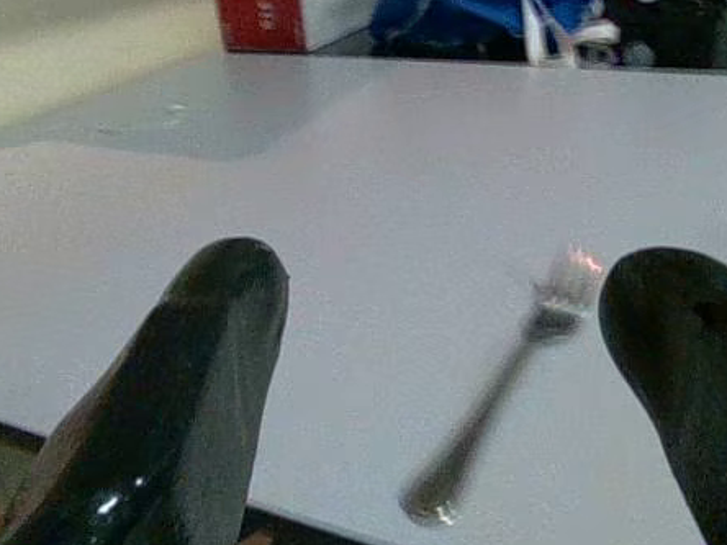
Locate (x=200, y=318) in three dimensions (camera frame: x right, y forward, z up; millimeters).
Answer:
(-18, 77, -5)

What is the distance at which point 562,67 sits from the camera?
2.557ft

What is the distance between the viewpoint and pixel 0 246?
467mm

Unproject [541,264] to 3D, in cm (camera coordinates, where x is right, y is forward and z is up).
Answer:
(10.3, 38.6, 0.5)

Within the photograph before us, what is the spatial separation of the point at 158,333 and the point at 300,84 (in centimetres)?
75.3

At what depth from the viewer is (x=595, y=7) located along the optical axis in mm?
913

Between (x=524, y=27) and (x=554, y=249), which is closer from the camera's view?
(x=554, y=249)

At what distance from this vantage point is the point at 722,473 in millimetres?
76

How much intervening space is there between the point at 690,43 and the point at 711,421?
1.07 meters

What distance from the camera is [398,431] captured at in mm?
288

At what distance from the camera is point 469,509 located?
0.25m

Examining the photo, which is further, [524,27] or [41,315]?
[524,27]

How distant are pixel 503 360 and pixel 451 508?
0.283 ft

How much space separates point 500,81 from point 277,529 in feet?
2.03

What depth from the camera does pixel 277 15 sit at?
92.2 centimetres

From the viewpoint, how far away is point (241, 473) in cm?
8.3

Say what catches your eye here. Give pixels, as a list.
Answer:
- desk [367,162]
